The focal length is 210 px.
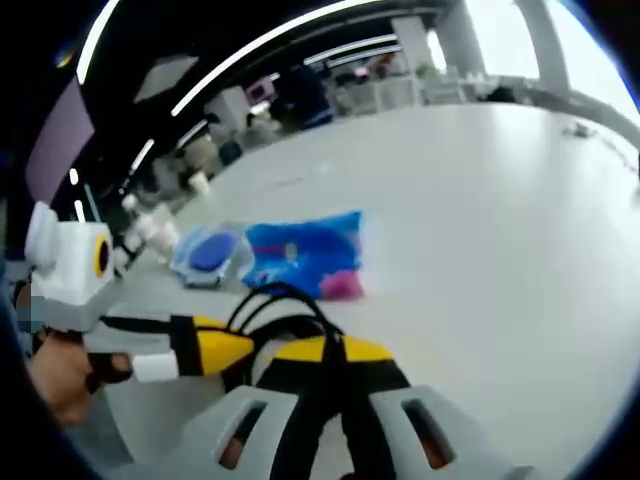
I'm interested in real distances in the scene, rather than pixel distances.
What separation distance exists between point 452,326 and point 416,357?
0.033 meters

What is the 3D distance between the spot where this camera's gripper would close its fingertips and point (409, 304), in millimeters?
51

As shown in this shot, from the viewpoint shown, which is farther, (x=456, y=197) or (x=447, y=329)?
(x=456, y=197)

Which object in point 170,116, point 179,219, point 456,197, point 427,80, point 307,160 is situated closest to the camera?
point 456,197

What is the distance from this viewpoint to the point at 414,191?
9.73 inches

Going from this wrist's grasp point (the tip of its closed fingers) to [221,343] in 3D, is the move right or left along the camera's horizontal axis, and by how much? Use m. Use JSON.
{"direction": "left", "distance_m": 0.087}

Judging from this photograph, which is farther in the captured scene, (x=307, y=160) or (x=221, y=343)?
(x=307, y=160)

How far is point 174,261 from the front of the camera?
1.047ft

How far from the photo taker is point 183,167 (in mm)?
3995

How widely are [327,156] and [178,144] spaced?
538.2 cm

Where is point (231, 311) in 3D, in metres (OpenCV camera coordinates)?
(-0.104, 0.072, 0.201)

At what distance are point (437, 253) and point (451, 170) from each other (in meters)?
0.166

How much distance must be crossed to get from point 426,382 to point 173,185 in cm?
563.1

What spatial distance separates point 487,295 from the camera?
0.121 metres

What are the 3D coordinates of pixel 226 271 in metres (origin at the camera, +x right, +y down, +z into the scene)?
(-0.121, 0.032, 0.227)

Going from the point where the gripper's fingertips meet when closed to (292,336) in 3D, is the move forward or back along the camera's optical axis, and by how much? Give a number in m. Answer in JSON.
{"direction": "forward", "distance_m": 0.032}

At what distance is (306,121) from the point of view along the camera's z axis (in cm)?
185.0

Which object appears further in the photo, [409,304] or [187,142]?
[187,142]

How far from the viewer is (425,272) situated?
15.9 centimetres

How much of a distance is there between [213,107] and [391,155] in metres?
5.259

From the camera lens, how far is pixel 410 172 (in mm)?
286

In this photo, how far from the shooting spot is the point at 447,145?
0.325 metres

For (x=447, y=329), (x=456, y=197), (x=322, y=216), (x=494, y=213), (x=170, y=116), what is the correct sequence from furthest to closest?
1. (x=170, y=116)
2. (x=322, y=216)
3. (x=456, y=197)
4. (x=494, y=213)
5. (x=447, y=329)

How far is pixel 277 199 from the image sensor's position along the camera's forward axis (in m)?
0.377

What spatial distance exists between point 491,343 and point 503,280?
0.054m

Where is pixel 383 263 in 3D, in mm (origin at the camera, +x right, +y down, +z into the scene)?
(47, 17, 182)

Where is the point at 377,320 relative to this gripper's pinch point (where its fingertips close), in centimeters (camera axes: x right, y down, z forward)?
(2.3, 0.0, 1.7)
